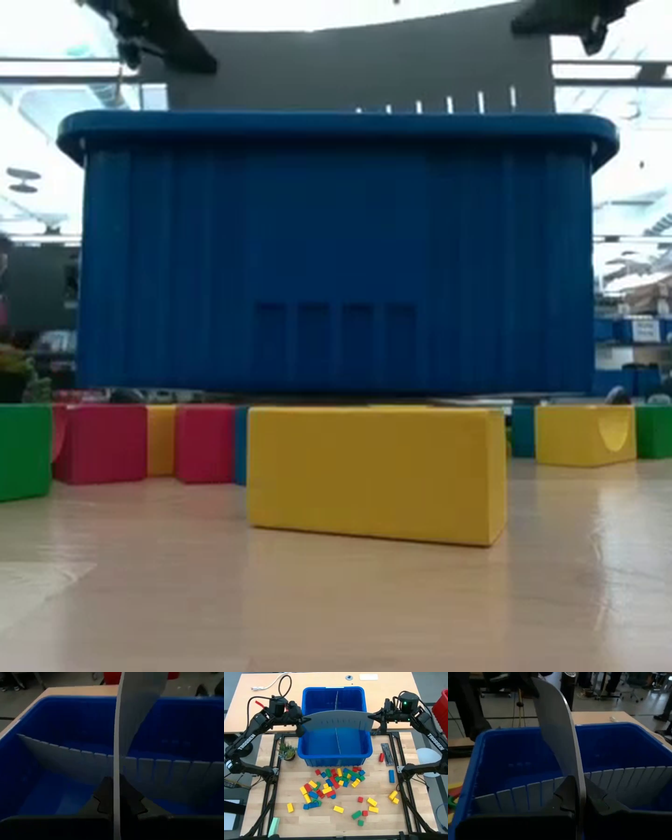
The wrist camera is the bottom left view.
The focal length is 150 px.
20 centimetres: is the grey ridged divider located at (68, 758) farther than that from the camera? Reply YES or NO. Answer: YES.
21 centimetres: is pixel (63, 752) farther than that from the camera? Reply YES or NO. Answer: YES.
16 centimetres: is pixel (139, 770) farther than that from the camera? Reply YES or NO. Answer: YES.
